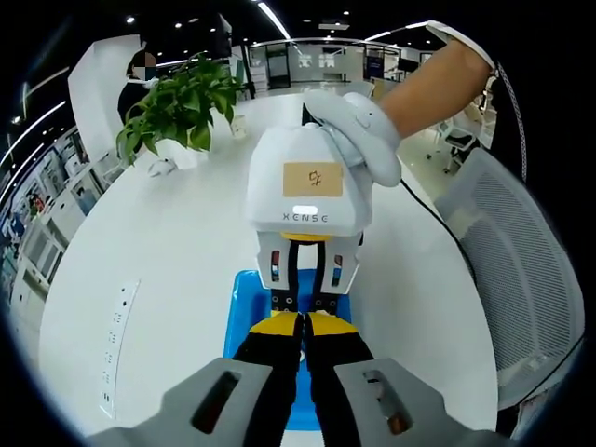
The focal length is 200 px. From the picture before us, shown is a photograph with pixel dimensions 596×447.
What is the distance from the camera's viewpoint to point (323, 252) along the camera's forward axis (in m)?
0.156

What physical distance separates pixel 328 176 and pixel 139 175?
0.852m

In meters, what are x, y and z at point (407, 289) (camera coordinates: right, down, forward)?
(0.144, 0.089, 0.231)

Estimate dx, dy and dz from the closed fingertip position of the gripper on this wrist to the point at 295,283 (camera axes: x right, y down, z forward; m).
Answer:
(-0.009, -0.006, 0.051)

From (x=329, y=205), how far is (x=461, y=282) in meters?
0.289

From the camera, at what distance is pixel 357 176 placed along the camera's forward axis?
3.63 inches

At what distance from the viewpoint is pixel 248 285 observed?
215mm

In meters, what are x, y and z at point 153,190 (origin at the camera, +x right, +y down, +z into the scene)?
(-0.453, -0.101, 0.467)

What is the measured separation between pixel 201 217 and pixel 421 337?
0.423 m

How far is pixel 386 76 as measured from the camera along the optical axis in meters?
4.104

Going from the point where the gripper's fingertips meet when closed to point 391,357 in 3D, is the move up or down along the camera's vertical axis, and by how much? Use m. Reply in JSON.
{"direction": "down", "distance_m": 0.096}

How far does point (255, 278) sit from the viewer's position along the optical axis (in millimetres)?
214

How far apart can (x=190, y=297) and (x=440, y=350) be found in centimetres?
34.8

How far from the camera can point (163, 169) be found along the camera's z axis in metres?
0.525

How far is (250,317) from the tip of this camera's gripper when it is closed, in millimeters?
129

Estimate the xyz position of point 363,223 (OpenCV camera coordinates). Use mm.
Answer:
(29, 0, 91)

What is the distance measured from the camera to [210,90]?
38.4 cm

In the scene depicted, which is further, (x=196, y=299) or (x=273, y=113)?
(x=273, y=113)

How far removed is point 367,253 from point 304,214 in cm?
22.4

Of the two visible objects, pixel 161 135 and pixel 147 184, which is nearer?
pixel 161 135

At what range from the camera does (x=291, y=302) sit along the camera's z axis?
162 mm

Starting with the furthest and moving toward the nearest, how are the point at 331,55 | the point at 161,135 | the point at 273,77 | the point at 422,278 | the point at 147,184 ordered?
the point at 273,77 > the point at 331,55 > the point at 147,184 > the point at 161,135 > the point at 422,278

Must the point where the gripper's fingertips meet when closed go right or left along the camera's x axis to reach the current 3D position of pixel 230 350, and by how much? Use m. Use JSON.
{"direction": "left", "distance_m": 0.072}

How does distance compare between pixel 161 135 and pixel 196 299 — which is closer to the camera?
pixel 196 299

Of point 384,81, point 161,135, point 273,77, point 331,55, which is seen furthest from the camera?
point 273,77

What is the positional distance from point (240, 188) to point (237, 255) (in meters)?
0.182

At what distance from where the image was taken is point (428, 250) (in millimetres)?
270
